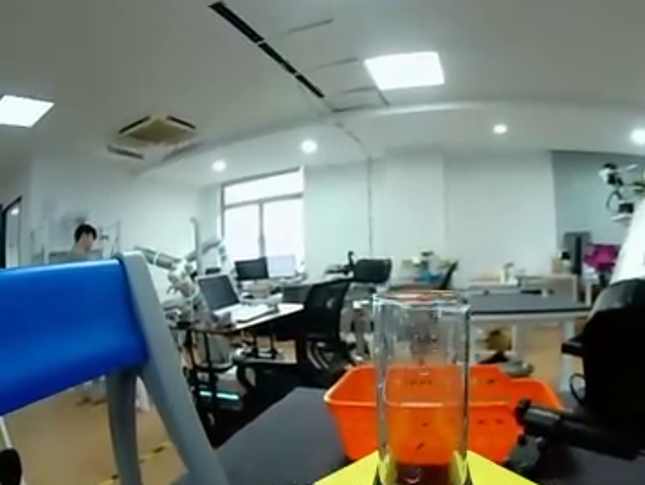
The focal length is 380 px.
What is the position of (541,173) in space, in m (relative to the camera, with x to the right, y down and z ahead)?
(2.945, -1.068, 4.658)

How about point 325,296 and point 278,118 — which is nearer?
point 325,296

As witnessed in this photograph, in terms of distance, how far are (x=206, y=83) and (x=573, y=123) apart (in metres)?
3.825

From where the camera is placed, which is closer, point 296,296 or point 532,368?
point 532,368

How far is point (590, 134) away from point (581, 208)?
3.864 feet

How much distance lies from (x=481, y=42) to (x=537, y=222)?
3071mm

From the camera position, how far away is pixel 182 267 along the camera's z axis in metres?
2.710

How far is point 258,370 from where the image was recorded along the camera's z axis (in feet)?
5.029

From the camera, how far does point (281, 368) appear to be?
1483 mm

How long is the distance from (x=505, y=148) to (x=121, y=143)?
493.9 centimetres

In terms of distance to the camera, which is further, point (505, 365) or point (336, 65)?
point (336, 65)

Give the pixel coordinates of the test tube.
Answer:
(420, 404)

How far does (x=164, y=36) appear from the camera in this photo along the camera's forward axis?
7.419ft

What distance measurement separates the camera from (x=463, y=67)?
2950 millimetres

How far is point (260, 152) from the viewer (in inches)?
195.41

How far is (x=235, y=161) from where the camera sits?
527.0 cm

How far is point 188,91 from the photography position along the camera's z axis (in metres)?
3.159

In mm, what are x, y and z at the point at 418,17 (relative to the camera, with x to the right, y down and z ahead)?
(539, -1586, 2268)
